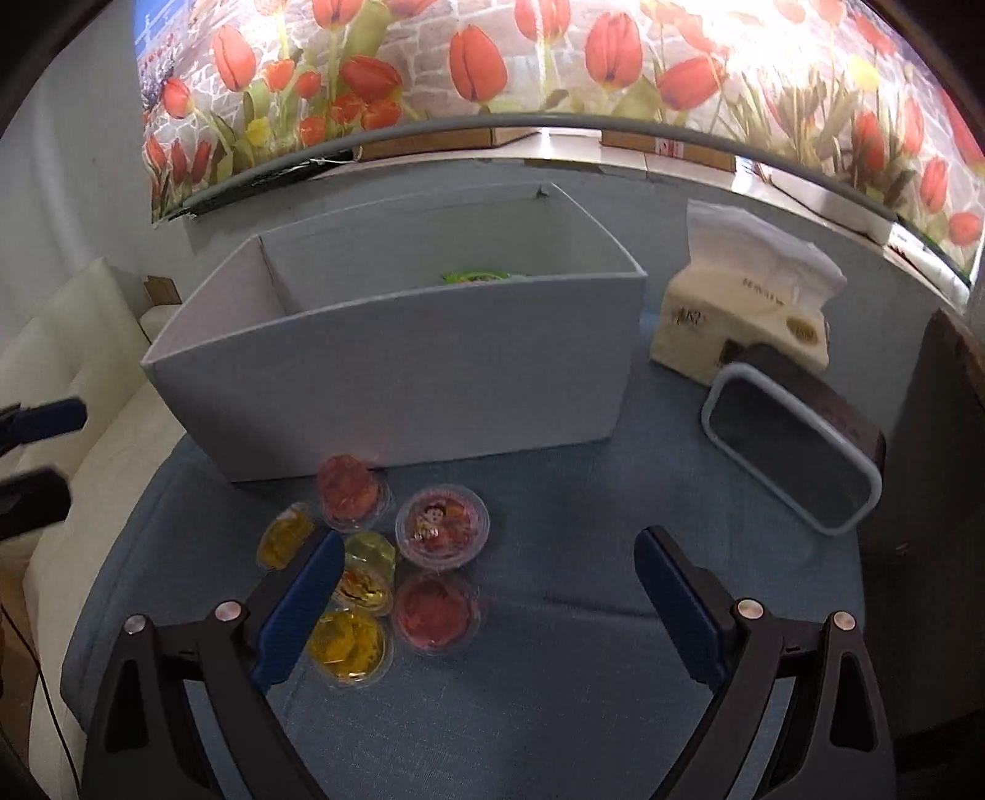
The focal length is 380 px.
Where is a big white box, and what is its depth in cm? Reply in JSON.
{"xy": [394, 382], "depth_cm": 19.0}
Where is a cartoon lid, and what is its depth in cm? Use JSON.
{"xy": [442, 524], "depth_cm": 18.4}
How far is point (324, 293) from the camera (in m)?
0.344
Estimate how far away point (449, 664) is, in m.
0.161
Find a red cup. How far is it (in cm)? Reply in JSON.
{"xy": [434, 613], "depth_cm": 15.9}
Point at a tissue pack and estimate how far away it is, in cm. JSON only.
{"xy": [745, 308], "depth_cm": 21.2}
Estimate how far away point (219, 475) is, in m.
0.249
